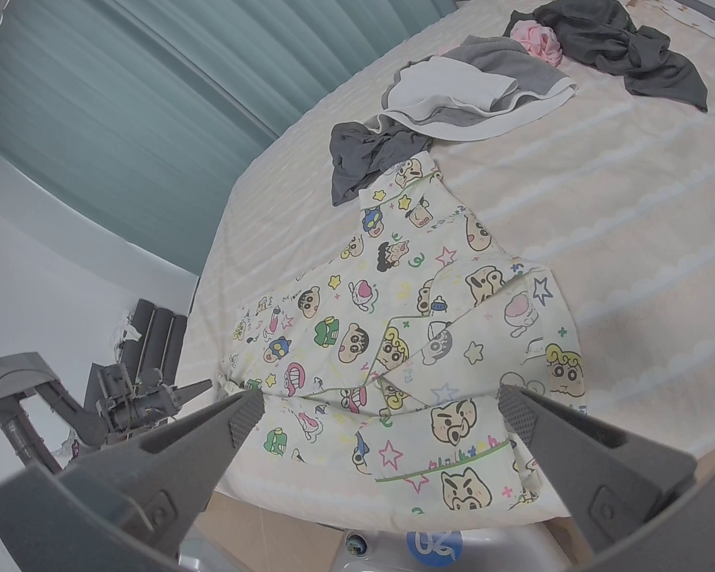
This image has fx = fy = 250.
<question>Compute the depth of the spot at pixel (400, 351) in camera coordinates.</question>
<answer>approximately 27.4cm</answer>
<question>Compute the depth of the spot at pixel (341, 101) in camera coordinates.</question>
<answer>approximately 82.9cm</answer>
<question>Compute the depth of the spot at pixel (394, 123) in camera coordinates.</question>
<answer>approximately 40.7cm</answer>
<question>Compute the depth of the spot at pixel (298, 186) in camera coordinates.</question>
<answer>approximately 69.1cm</answer>
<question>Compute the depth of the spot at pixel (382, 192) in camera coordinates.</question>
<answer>approximately 39.3cm</answer>
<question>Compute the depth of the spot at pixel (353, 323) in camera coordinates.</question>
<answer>approximately 34.3cm</answer>
